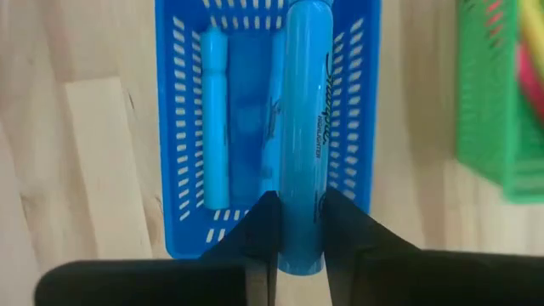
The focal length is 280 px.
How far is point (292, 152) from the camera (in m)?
0.091
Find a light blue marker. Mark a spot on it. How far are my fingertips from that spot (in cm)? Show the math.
Where the fingertips would meet: pixel (296, 202), depth ≈ 10.9 cm
Light blue marker: pixel (301, 127), depth ≈ 9.0 cm
Ahead = object depth - fingertip depth = 9.0 - 10.9 = -1.9 cm
Right of the fingertips ≈ 0.0 cm
Down from the fingertips ≈ -2.7 cm
Straight-line distance = √(ahead² + right² + down²) = √((-1.9)² + 0.0² + (-2.7)²) = 3.3 cm
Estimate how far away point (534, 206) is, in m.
0.213
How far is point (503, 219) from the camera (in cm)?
21.5
